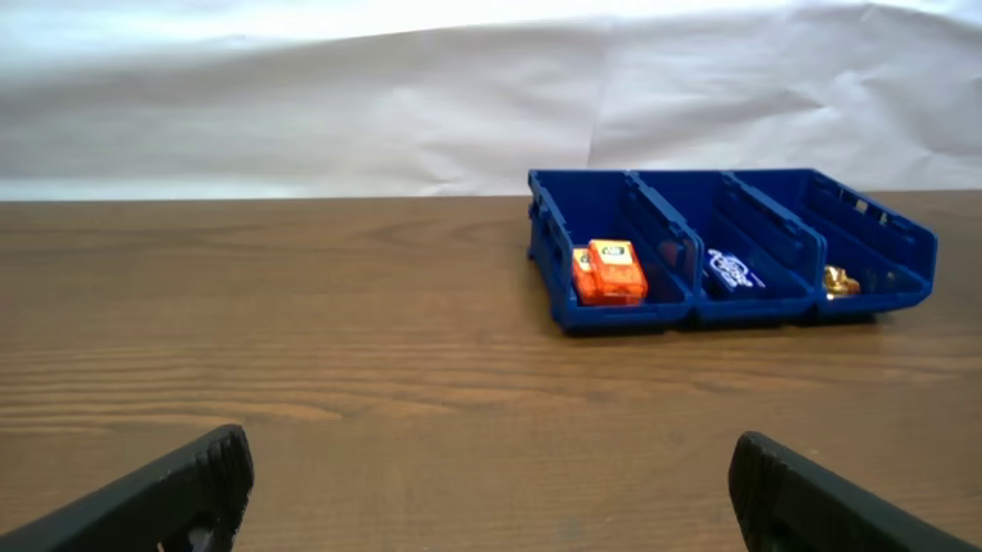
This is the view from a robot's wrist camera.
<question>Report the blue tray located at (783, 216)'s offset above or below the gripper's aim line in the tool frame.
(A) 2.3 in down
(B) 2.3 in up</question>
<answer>A</answer>
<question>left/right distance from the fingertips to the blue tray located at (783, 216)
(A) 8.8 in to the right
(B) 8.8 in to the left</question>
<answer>A</answer>
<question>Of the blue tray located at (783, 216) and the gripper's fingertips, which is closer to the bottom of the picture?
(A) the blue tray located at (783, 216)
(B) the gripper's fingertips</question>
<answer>B</answer>
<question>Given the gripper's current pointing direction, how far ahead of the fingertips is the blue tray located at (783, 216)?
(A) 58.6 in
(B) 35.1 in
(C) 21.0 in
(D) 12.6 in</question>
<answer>D</answer>
